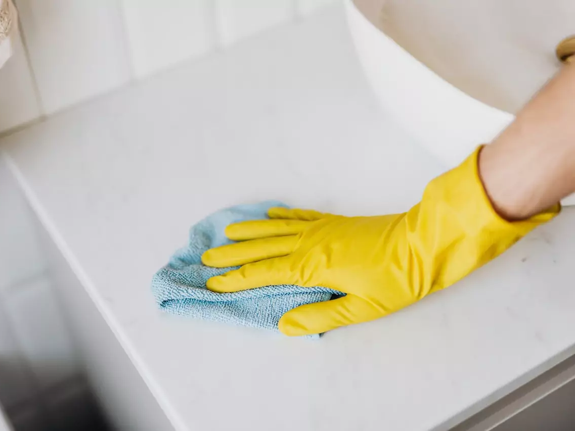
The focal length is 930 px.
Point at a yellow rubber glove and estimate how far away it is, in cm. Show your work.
Location: (370, 251)
Opposite edges: (207, 283), (557, 213)
Apparent span = √((557 − 207)² + (283 − 213)²) = 357 px
True span ≈ 27.0 cm
Distance = focal length × true span ÷ apparent span = 930 × 27.0 ÷ 357 = 70.3 cm
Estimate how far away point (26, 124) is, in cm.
86.9
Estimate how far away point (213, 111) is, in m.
0.897
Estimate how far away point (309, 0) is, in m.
0.994
